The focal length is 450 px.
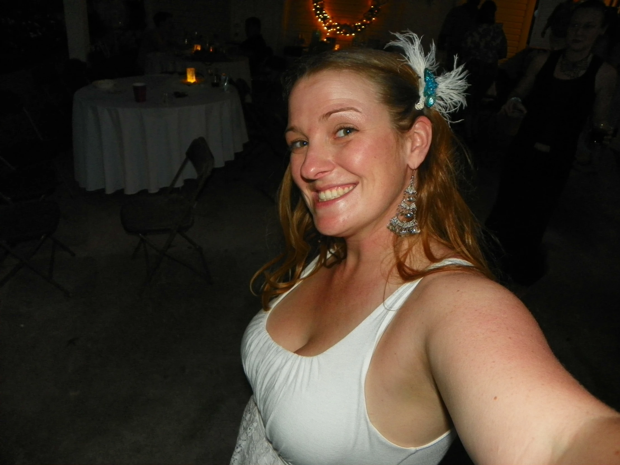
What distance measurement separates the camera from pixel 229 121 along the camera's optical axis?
16.3 feet

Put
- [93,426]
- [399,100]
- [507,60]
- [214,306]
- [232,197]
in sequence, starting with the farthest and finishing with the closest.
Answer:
1. [507,60]
2. [232,197]
3. [214,306]
4. [93,426]
5. [399,100]

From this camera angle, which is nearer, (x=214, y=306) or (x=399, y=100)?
(x=399, y=100)

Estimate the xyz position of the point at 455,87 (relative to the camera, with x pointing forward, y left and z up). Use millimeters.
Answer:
(1270, -406, 404)

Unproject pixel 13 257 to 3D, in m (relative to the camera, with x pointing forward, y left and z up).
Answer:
(3.76, 2.45, -0.21)

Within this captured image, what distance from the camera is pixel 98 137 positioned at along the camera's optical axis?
14.5 feet

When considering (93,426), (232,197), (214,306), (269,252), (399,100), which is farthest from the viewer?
(232,197)

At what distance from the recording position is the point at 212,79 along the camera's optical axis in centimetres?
555

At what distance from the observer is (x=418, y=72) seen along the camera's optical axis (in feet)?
4.11

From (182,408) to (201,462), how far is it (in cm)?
36

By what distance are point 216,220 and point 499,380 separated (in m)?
4.08

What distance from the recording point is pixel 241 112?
205 inches

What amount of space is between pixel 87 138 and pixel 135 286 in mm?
1823

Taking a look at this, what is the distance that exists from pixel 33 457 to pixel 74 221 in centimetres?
258

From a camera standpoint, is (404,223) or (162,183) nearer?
(404,223)

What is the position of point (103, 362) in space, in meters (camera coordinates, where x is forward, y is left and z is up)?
(2.78, 1.26, -0.79)

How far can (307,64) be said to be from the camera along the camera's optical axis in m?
1.19

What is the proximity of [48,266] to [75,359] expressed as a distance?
1.21 meters

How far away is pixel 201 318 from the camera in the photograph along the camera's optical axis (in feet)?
10.5

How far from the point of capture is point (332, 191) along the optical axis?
1.14 m

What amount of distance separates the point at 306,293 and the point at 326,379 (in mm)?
426

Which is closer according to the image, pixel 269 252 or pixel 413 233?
pixel 413 233

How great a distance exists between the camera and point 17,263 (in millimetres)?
3648
